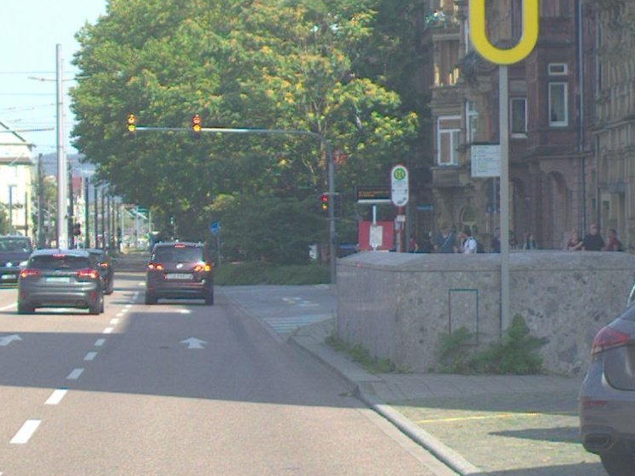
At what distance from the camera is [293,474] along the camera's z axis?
18.9 meters

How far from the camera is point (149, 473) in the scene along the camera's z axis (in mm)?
19094

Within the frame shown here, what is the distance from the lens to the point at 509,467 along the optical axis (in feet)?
63.7

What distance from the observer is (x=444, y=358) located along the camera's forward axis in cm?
3265

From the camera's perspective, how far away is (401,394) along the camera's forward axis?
28971mm

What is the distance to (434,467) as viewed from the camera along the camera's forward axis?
1982 cm

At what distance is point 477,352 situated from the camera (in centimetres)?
3258
